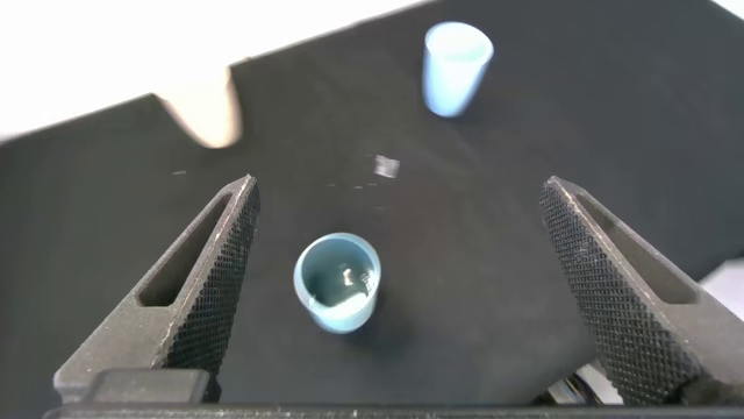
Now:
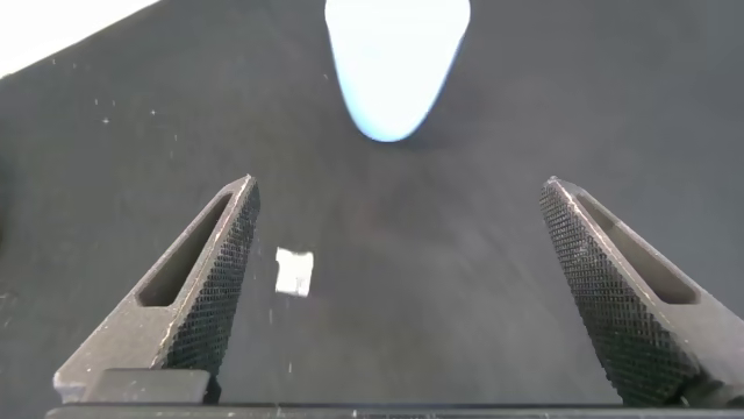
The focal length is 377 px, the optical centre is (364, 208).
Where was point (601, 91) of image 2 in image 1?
[566, 110]
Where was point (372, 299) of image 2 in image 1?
[427, 181]
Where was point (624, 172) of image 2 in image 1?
[571, 149]
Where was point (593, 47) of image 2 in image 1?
[567, 88]
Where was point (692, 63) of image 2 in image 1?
[621, 104]
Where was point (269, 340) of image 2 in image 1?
[373, 190]
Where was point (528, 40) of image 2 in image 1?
[530, 80]
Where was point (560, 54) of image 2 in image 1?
[547, 89]
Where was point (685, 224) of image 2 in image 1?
[598, 176]
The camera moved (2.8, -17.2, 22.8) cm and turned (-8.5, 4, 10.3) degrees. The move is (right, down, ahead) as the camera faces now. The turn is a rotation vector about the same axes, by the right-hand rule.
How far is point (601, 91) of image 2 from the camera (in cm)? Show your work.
In image 1: (566, 110)
Lens distortion: small
With the camera's turn undone = (566, 110) rotated by (8.5, -4, -10.3) degrees = (518, 18)
Shift in x = 518 - 601 = -83 px
Pixels from centre = 518 - 364 = 154 px
Depth = (focal length · move right - pixels from centre · move ahead) / shift = (377 · 2.8 - 154 · 22.8) / (-83) = (1055.6 - 3511.2) / (-83) = -2455.6 / (-83) = 29.6 cm
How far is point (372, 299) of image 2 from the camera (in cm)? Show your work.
In image 1: (427, 181)
Lens distortion: small
With the camera's turn undone = (427, 181) rotated by (8.5, -4, -10.3) degrees = (391, 116)
Shift in y = 116 - 299 = -183 px
Pixels from centre = 116 - 208 = -92 px
Depth = (focal length · move down - pixels from centre · move ahead) / shift = (377 · (-17.2) - (-92) · 22.8) / (-183) = (-6484.4 - (-2097.6)) / (-183) = -4386.8 / (-183) = 24.0 cm
